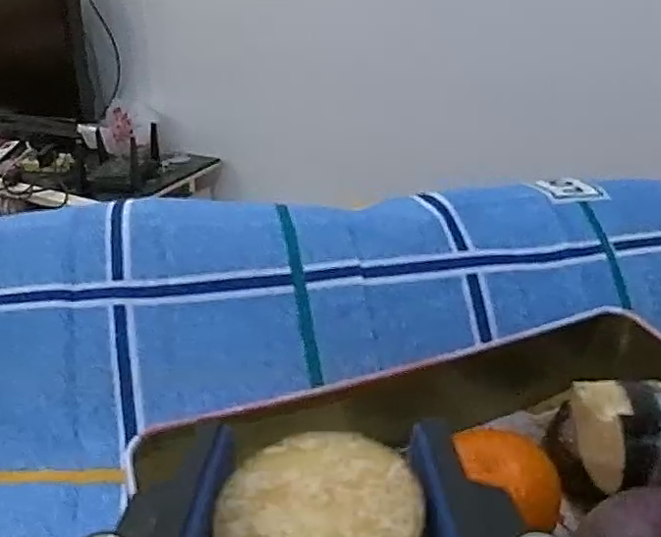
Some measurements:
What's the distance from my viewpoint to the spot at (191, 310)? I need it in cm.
24.9 cm.
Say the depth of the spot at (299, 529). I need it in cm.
9.1 cm.
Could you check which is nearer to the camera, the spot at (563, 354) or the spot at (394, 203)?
The spot at (563, 354).
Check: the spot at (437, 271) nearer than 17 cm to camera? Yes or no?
No.
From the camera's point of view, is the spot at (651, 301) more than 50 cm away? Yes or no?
No.
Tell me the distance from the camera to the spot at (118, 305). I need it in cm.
24.6 cm.
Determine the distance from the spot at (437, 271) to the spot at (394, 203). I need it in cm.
4.6 cm.
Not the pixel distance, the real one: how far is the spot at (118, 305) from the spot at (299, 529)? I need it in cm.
17.9 cm.
